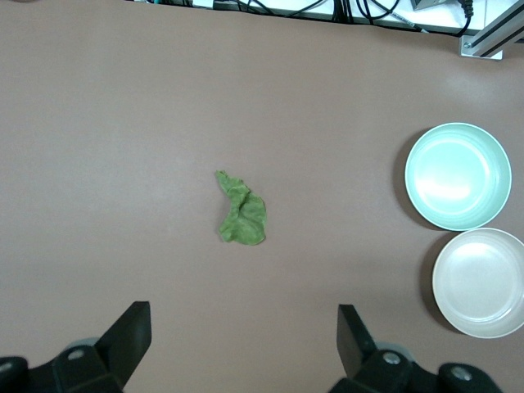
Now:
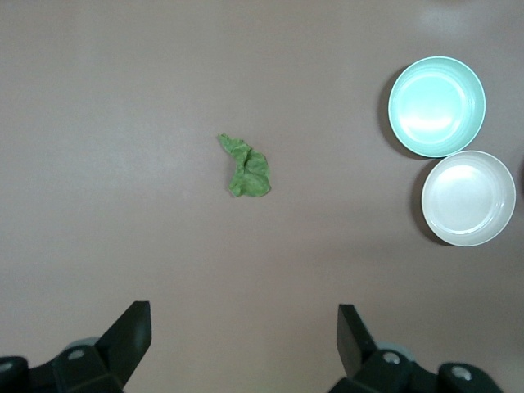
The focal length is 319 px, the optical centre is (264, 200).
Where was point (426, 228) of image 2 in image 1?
[434, 309]
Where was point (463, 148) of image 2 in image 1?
[484, 225]
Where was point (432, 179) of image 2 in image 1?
[446, 254]
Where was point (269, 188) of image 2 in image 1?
[264, 238]
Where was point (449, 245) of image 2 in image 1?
[459, 332]
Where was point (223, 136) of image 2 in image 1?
[222, 173]
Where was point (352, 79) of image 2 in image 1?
[369, 133]
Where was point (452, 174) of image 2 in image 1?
[468, 252]
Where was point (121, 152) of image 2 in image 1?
[108, 174]
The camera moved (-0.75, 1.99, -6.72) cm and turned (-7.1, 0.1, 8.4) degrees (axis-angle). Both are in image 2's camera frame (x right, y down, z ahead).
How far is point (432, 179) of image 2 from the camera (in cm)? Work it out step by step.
Same point in image 1: (446, 254)
Lens distortion: small
Corrected for the turn = (446, 254) rotated by (7.1, -0.1, -8.4) degrees = (447, 187)
Disparity in x = 447 − 432 = 15 px
Pixels from centre = 447 − 264 = 183 px
Depth = (focal length × move right − pixels from centre × move ahead) / disparity = (319 × (-0.75) − 183 × (-6.72)) / 15 = (-239.25 − (-1229.76)) / 15 = 990.51 / 15 = 66.0 cm
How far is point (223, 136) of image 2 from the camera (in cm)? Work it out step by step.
Same point in image 1: (222, 173)
Lens distortion: small
Corrected for the turn = (222, 173) rotated by (7.1, -0.1, -8.4) degrees = (214, 139)
Disparity in x = 214 − 223 = -9 px, too small to triangulate
Depth ≈ 64.2 cm
